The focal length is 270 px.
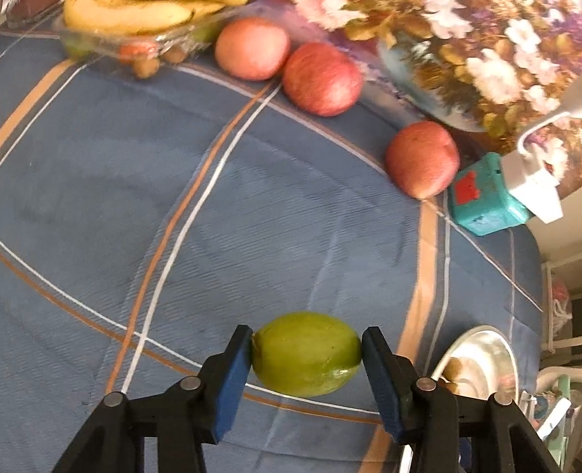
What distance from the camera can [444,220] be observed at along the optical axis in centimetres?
27.5

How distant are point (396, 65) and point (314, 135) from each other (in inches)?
5.16

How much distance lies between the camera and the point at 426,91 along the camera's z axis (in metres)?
0.248

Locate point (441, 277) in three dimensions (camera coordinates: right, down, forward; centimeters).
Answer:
(15.1, 3.9, 23.9)

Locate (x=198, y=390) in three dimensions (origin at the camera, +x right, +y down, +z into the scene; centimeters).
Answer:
(-3.0, 4.7, 7.1)

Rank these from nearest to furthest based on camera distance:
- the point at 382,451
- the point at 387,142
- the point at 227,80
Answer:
the point at 382,451 < the point at 227,80 < the point at 387,142

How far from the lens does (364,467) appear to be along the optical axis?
0.157 meters

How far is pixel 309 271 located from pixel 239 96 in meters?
0.168

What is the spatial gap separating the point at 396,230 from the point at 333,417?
169 millimetres

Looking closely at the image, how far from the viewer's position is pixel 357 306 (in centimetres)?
19.7

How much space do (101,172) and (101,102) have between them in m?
0.077

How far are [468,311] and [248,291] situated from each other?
0.236m

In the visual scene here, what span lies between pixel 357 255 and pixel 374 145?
0.433 feet

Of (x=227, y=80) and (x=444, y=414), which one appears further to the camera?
(x=227, y=80)

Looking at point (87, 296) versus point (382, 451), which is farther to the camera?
point (382, 451)

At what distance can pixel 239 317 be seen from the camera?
6.57 inches

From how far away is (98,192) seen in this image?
0.507ft

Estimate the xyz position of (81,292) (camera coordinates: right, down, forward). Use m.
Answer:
(-0.135, 0.032, 0.132)

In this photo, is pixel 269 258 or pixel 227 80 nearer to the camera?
pixel 269 258

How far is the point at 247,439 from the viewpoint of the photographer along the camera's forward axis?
14.1 cm

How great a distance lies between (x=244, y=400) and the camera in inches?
5.91

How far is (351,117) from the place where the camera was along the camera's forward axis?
0.896 feet

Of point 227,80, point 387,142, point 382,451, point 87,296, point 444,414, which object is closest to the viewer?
point 444,414
